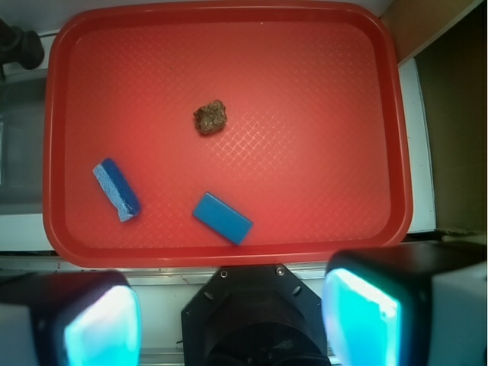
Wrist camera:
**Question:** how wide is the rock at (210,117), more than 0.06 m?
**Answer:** Nope.

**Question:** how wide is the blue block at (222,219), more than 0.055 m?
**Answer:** Nope.

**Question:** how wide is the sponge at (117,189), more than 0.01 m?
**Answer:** Yep.

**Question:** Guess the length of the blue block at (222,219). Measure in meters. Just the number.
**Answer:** 0.058

